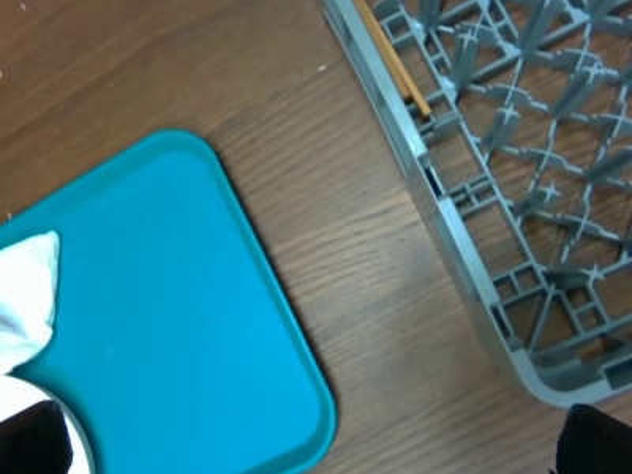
Which is the more distant of the spot at pixel [236, 368] and the spot at pixel [629, 384]? Reply in plain English.
The spot at pixel [236, 368] sits farther back.
Which is the more distant of the spot at pixel [76, 353] and the spot at pixel [460, 395]? Reply in plain English.
The spot at pixel [76, 353] sits farther back.
distance camera the spot at pixel [35, 266]
Reply in plain English.
The camera is 45.0 cm from the spot at pixel [35, 266].
Camera-to-spot at pixel [180, 353] range? Reply in plain English.
Around 43.6 cm.
Is the spot at pixel [201, 120] less than 31 cm out from the lens? Reply YES or NO.
NO
